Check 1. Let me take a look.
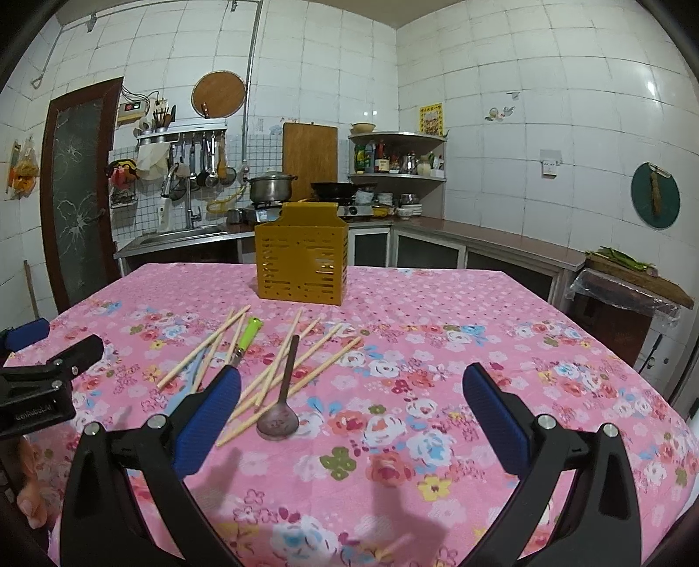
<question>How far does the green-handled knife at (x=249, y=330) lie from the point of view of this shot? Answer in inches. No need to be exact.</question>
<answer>The camera is 13 inches from the green-handled knife at (x=249, y=330).</answer>
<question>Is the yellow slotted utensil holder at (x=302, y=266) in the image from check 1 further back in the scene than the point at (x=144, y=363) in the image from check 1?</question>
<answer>Yes.</answer>
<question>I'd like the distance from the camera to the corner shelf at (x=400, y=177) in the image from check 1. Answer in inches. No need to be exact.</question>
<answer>It's 71 inches away.</answer>
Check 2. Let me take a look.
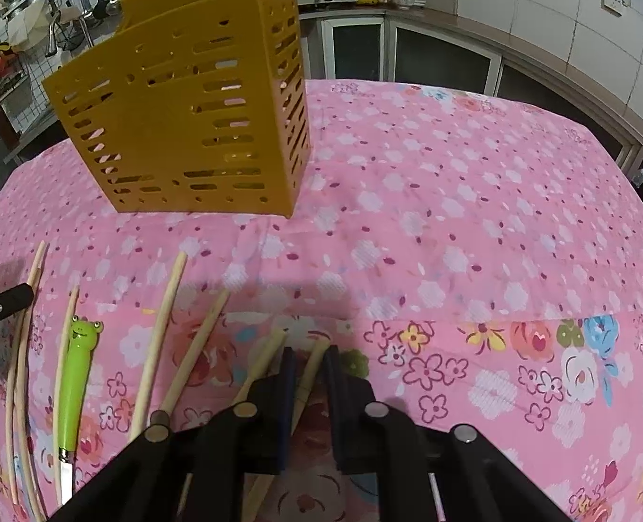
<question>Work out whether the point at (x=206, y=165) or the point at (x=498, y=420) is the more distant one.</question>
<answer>That's the point at (x=206, y=165).</answer>
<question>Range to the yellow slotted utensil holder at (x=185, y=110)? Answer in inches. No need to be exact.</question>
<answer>About 5 inches.</answer>
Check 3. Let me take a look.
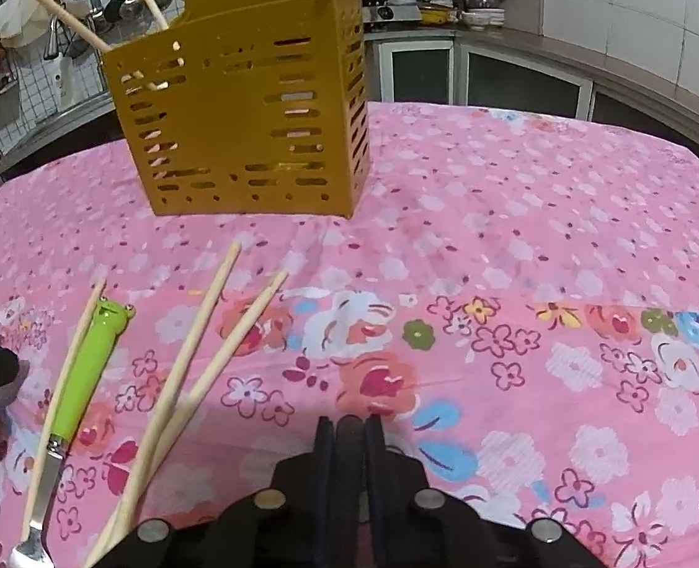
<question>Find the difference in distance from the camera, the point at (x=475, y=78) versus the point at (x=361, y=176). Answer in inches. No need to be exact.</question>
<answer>About 35 inches further away.</answer>
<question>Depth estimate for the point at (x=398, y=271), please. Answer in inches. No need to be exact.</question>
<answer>I'd say 7 inches.</answer>
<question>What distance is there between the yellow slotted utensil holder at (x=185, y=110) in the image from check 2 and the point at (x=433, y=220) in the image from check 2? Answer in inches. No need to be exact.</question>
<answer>Best guess: 6 inches.</answer>
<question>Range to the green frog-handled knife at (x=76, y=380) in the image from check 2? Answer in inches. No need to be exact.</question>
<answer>Estimated at 4 inches.</answer>
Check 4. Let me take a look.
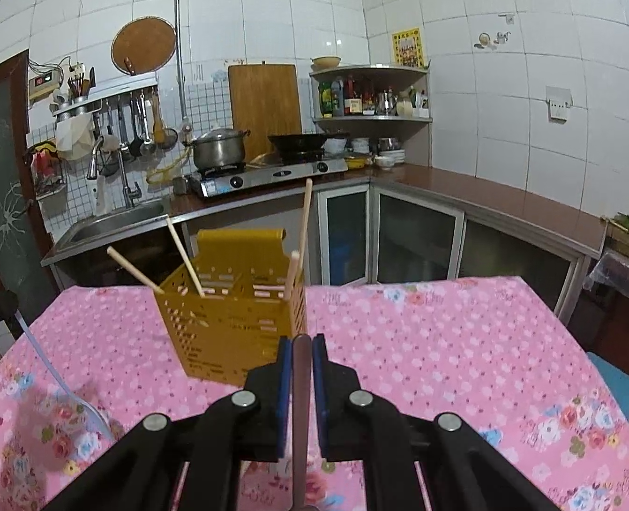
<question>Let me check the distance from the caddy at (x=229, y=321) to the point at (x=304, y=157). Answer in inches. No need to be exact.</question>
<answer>Roughly 49 inches.</answer>
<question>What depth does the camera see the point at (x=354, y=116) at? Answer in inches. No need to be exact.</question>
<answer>The depth is 62 inches.</answer>
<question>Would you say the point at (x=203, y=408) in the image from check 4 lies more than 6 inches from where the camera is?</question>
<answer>Yes.</answer>
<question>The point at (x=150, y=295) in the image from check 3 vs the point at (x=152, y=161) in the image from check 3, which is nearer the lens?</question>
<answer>the point at (x=150, y=295) in the image from check 3</answer>
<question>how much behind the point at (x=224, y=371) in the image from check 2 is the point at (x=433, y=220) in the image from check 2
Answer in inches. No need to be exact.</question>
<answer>Around 2 inches, I think.</answer>
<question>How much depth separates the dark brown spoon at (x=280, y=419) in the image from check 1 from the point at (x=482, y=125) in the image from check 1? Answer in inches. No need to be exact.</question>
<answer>Close to 49 inches.</answer>
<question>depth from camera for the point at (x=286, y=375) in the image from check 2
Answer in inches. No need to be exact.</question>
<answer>Around 4 inches.</answer>
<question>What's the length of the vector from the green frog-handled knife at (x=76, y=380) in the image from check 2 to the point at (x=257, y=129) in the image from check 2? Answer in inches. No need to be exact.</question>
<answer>I get 7 inches.</answer>
